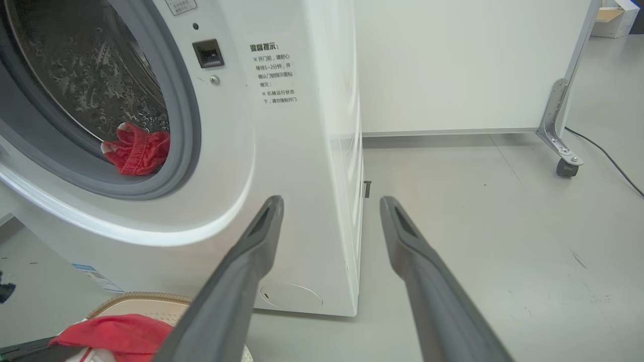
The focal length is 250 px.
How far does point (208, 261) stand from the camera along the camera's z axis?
367 mm

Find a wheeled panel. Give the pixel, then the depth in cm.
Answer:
(452, 66), 66.3 cm

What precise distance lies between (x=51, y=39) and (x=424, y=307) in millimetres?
614

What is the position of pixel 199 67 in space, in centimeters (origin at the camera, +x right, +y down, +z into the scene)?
(-10.1, -9.5, 20.8)

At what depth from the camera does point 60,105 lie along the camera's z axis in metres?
0.352

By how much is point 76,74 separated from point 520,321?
89.7 cm

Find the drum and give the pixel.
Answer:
(90, 75)

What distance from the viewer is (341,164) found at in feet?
0.899

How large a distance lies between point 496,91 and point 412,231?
2.648 ft

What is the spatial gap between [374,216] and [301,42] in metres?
0.527

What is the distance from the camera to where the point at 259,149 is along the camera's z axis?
9.01 inches

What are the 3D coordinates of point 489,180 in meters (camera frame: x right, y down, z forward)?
(0.478, 0.002, 0.690)

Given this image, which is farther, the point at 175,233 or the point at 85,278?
the point at 85,278

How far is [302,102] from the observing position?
0.196 m

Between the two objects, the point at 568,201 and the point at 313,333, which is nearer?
the point at 313,333

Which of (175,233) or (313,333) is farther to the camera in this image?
(313,333)

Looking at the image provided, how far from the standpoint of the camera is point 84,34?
451mm

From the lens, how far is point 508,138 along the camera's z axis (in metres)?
0.836

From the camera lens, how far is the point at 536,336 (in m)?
0.383
